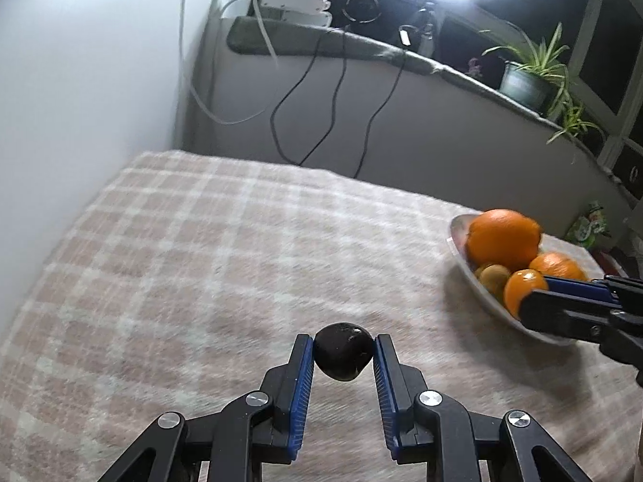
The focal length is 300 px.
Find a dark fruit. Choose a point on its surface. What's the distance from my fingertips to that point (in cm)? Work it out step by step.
Where the fingertips would meet: at (343, 344), depth ~ 13.1 cm
Dark fruit: at (343, 352), depth ~ 11.1 cm
Forward = object depth - fingertip depth = 11.1 - 13.1 = -2.0 cm
Right of the fingertips ~ 0.0 cm
Down from the fingertips ~ -0.2 cm
Total distance = sqrt(forward**2 + right**2 + down**2) = sqrt((-2.0)**2 + 0.0**2 + (-0.2)**2) = 2.0 cm
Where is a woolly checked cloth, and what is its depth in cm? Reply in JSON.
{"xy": [206, 246], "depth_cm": 20.8}
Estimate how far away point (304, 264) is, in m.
0.23
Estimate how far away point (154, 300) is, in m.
0.16
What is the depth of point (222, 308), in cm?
17.3
